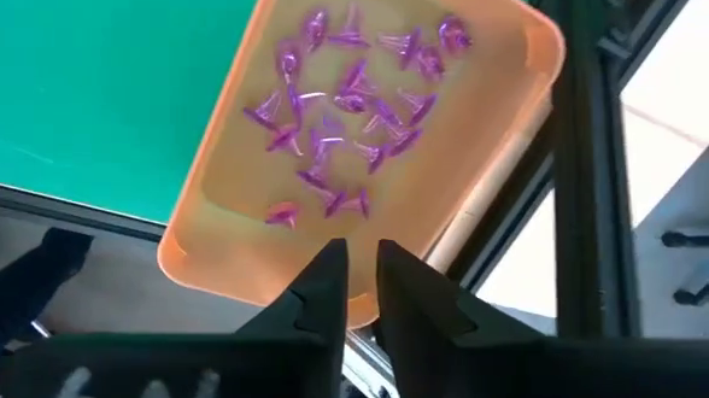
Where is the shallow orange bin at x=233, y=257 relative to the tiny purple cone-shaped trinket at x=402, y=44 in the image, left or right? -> left
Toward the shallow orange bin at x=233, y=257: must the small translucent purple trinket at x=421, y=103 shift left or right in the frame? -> left
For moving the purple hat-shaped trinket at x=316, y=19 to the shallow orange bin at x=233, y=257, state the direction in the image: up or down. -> down
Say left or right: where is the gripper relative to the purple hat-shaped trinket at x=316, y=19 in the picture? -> right
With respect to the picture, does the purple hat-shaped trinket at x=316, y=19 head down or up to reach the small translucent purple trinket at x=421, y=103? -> down
